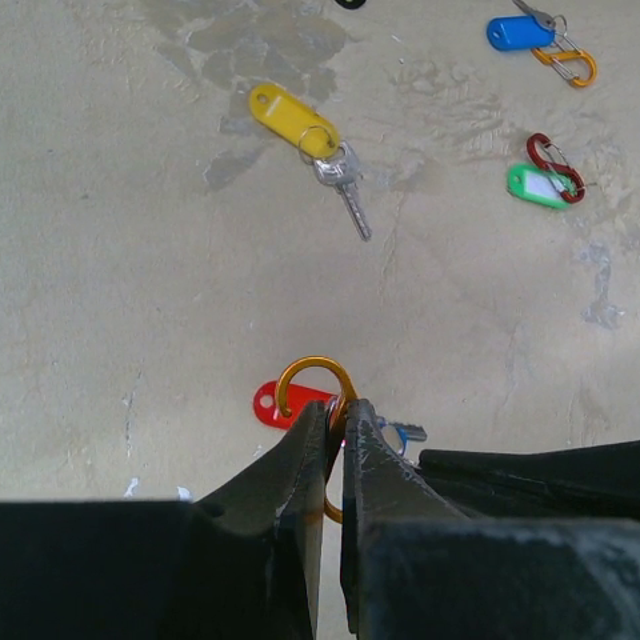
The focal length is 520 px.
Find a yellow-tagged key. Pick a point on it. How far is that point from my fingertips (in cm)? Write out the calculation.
Where the fingertips would meet: pixel (339, 411), depth ≈ 14.8 cm
Yellow-tagged key: pixel (274, 107), depth ≈ 25.5 cm
Ahead = object depth - fingertip depth = 25.5 - 14.8 = 10.7 cm
Right of the fingertips ≈ -3.8 cm
Down from the fingertips ≈ -13.2 cm
Total distance = sqrt(ahead^2 + right^2 + down^2) = sqrt(10.7^2 + (-3.8)^2 + (-13.2)^2) = 17.4 cm
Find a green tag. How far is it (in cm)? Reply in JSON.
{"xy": [535, 186], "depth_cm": 31.7}
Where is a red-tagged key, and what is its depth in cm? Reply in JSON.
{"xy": [264, 407], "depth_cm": 24.6}
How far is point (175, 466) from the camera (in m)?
0.23
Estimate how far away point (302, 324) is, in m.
0.26
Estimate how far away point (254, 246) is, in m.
0.25
